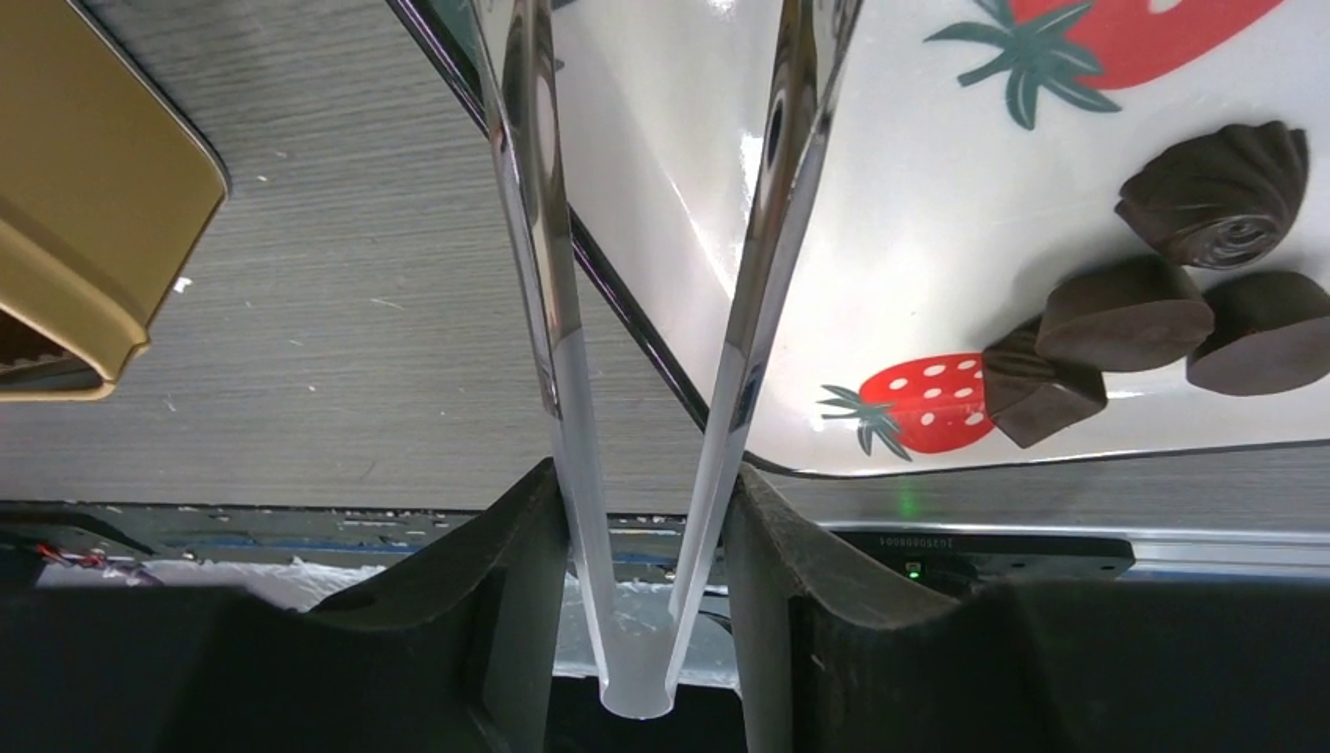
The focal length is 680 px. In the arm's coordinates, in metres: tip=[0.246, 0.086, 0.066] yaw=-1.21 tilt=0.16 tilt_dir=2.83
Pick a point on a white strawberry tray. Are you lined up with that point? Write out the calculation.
White strawberry tray: at (976, 173)
Spot straight below the gripper: (661, 311)
Offset right in the picture ≈ 0.066 m
Offset up in the picture ≈ 0.040 m
Picture right, in the arm's axes = (cos(yaw), sin(yaw)) = (cos(-1.21), sin(-1.21)) = (0.353, -0.936)
Picture up, in the arm's axes = (-sin(yaw), cos(yaw)) = (0.936, 0.353)
Move = offset right × picture right + offset up × picture up = 0.066 × (0.353, -0.936) + 0.040 × (0.936, 0.353) = (0.061, -0.048) m
Goal = tip + move = (0.246, 0.086) + (0.061, -0.048) = (0.307, 0.038) m
Length of the move = √(0.061² + (-0.048)²) = 0.078 m
Lined up (within 0.02 m)? 0.078 ≥ 0.02, so no
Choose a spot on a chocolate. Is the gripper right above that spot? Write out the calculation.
Chocolate: at (1211, 200)
Spot straight below the gripper: (661, 311)
Offset right in the picture ≈ 0.105 m
Offset up in the picture ≈ 0.048 m
Picture right, in the arm's axes = (cos(yaw), sin(yaw)) = (cos(-1.21), sin(-1.21)) = (0.353, -0.936)
Picture up, in the arm's axes = (-sin(yaw), cos(yaw)) = (0.936, 0.353)
Move = offset right × picture right + offset up × picture up = 0.105 × (0.353, -0.936) + 0.048 × (0.936, 0.353) = (0.082, -0.081) m
Goal = tip + move = (0.246, 0.086) + (0.082, -0.081) = (0.328, 0.005) m
Length of the move = √(0.082² + (-0.081)²) = 0.115 m
Lined up (within 0.02 m)? 0.115 ≥ 0.02, so no
